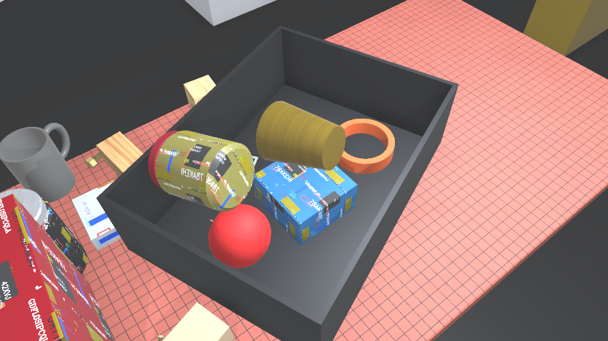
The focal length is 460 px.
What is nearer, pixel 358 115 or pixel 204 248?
pixel 204 248

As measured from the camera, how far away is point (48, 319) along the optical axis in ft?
1.20

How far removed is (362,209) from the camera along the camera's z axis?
2.177 feet

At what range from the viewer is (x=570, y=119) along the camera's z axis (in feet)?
2.54

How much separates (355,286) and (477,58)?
56.0 centimetres

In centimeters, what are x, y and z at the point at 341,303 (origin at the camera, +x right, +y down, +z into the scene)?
(4.1, 14.4, 50.1)

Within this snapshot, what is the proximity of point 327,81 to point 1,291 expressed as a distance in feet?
1.80

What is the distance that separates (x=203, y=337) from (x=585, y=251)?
1.55 meters

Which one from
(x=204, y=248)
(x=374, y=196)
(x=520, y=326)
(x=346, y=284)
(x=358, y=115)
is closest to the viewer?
(x=346, y=284)

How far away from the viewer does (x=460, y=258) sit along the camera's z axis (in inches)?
24.19

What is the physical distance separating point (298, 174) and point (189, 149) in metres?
0.16

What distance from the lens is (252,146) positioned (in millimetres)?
744

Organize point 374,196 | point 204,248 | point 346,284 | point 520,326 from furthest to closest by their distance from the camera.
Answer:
point 520,326 > point 374,196 > point 204,248 > point 346,284

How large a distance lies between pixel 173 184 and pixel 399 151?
35.8cm

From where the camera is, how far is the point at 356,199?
0.67 metres

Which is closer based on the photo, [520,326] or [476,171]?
[476,171]

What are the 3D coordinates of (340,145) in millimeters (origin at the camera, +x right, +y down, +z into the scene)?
(49, -34, 625)

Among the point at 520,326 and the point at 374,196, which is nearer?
the point at 374,196

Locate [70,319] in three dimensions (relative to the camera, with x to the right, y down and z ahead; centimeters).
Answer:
(-20.5, 13.1, 40.5)

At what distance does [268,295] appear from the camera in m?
0.46

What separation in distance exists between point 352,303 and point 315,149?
197 mm

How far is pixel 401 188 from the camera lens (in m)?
0.56

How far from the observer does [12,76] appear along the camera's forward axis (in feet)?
7.42
